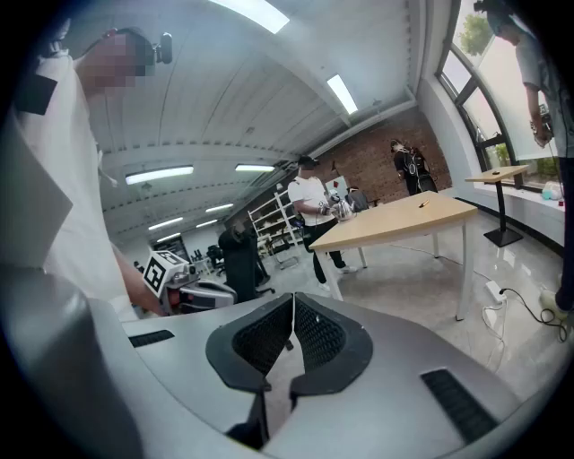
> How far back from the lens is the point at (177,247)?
About 455 centimetres from the camera.
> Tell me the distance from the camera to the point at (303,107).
About 196 centimetres.
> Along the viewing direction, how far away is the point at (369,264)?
Approximately 163 centimetres.
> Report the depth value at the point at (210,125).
Approximately 162 centimetres.
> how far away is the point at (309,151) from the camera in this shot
About 382 centimetres.
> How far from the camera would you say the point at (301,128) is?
The depth is 263 centimetres.
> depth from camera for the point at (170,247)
Its depth is about 446 centimetres.
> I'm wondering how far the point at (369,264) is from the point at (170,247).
I'd say 661 centimetres.
